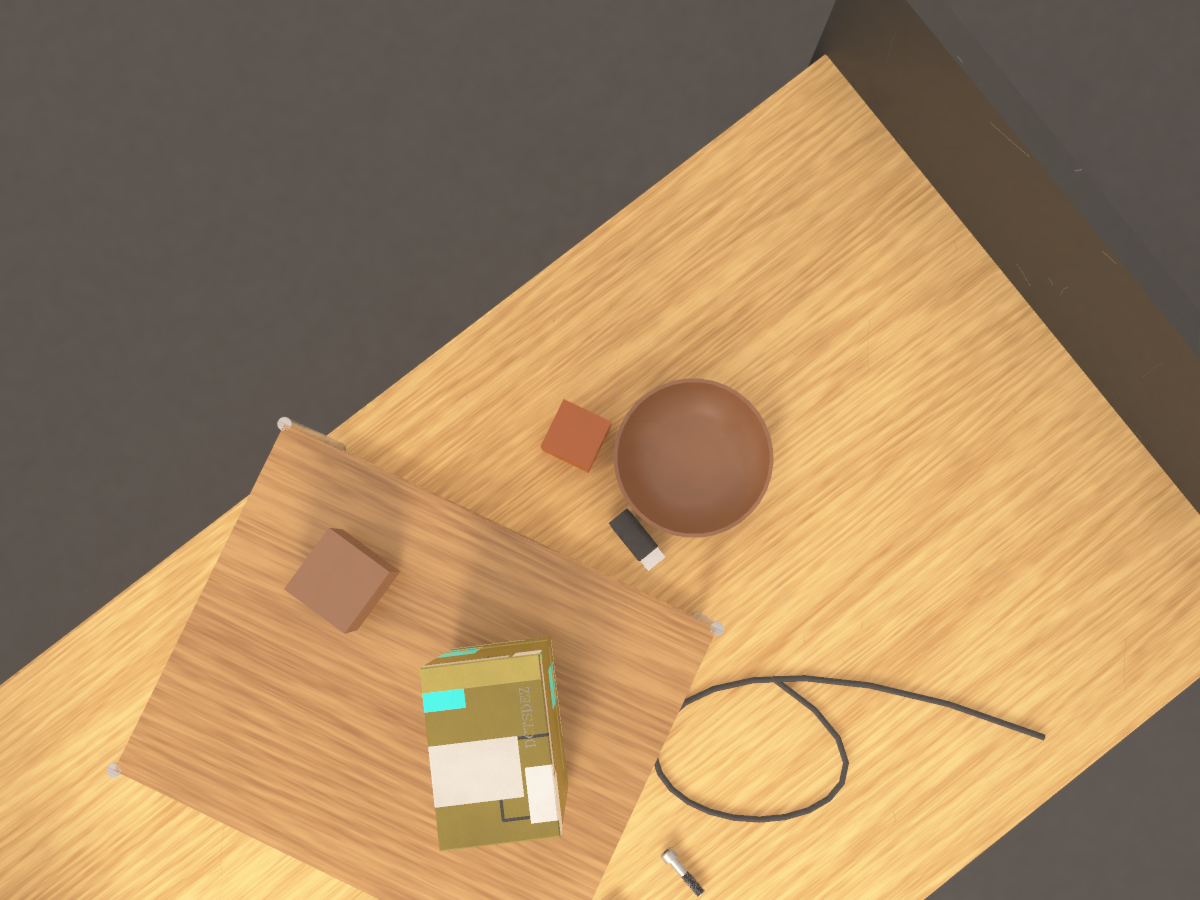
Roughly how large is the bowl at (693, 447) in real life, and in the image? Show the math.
Actual size ≈ 12.2 cm
Edge pixels: (693, 378), (693, 537)
Size in the image = 537 - 378 = 159 px
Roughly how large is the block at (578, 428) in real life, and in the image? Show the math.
Actual size ≈ 4.1 cm
Edge pixels: (564, 460), (587, 411)
Size in the image = √((587 - 564)² + (460 - 411)²) = 54 px
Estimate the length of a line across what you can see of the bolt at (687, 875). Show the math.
Actual size ≈ 4.3 cm
Edge pixels: (664, 851), (703, 891)
Size in the image = √((703 - 664)² + (891 - 851)²) = 56 px
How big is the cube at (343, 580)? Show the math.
Actual size ≈ 5.1 cm
Edge pixels: (308, 555), (375, 604)
Size in the image = √((375 - 308)² + (604 - 555)²) = 83 px
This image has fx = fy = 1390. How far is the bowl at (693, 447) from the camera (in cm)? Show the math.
Distance = focal length · actual size / size in the image = 1390 · 12.2 / 159 = 106.7 cm
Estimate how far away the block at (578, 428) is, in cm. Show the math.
Distance = focal length · actual size / size in the image = 1390 · 4.1 / 54 = 105.5 cm
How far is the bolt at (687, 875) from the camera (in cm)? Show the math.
Distance = focal length · actual size / size in the image = 1390 · 4.3 / 56 = 106.7 cm
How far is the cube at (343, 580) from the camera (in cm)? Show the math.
Distance = focal length · actual size / size in the image = 1390 · 5.1 / 83 = 85.4 cm
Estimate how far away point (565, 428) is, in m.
1.06
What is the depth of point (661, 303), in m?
1.10
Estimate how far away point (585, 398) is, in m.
1.10
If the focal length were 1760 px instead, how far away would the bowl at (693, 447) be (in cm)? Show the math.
Distance = focal length · actual size / size in the image = 1760 · 12.2 / 159 = 135.0 cm
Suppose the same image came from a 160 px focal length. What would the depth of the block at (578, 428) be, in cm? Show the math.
Distance = focal length · actual size / size in the image = 160 · 4.1 / 54 = 12.1 cm
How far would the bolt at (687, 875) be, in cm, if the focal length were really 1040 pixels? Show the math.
Distance = focal length · actual size / size in the image = 1040 · 4.3 / 56 = 79.9 cm
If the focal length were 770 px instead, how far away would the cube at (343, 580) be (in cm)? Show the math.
Distance = focal length · actual size / size in the image = 770 · 5.1 / 83 = 47.3 cm
